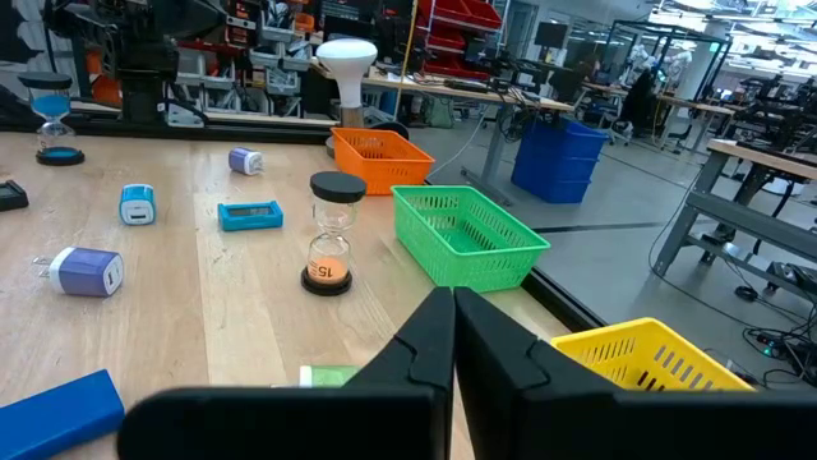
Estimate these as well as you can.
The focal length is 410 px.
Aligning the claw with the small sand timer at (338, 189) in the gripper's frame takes 7 cm to the left and 3 cm down.
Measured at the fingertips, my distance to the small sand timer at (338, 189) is 24 cm.
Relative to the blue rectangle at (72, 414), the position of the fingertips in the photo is higher.
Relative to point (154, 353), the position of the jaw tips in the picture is higher.
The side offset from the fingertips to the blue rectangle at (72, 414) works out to 19 cm to the left.
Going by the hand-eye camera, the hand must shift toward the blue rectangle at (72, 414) down.
